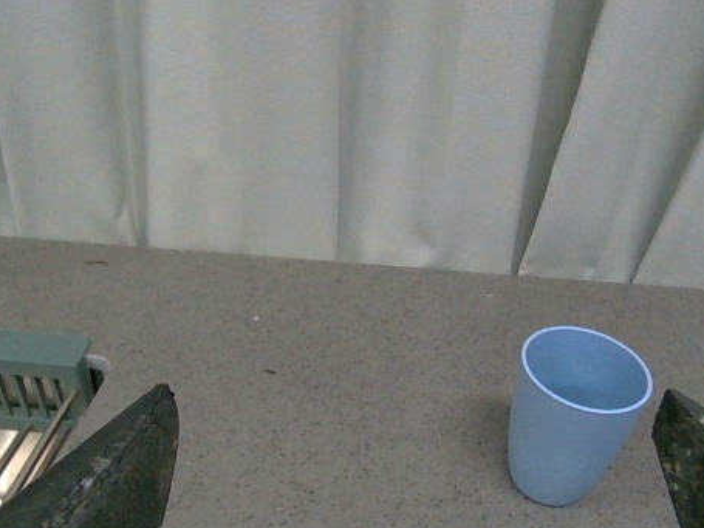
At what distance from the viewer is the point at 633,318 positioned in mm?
608

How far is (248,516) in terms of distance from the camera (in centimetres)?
38.9

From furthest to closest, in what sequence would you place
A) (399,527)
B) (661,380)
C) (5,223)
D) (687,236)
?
(5,223) → (687,236) → (661,380) → (399,527)

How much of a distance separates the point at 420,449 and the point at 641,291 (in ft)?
1.136

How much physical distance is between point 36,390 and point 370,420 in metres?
0.279

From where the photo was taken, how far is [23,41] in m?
0.560

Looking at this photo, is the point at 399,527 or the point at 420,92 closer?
the point at 399,527

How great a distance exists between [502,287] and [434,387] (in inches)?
7.22

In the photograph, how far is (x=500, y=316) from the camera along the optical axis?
23.48 inches

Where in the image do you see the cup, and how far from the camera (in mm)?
(577, 415), 347 mm

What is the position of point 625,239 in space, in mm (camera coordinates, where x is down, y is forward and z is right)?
(-26, 647, 288)

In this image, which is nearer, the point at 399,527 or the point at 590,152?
the point at 399,527

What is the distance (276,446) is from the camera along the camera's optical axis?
1.443ft

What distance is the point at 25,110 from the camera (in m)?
0.592

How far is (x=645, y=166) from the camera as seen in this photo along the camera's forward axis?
23.92 inches

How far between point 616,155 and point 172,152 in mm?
429

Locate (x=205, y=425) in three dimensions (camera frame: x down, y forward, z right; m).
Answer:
(0.120, 0.455, -0.109)

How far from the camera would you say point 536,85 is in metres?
0.555
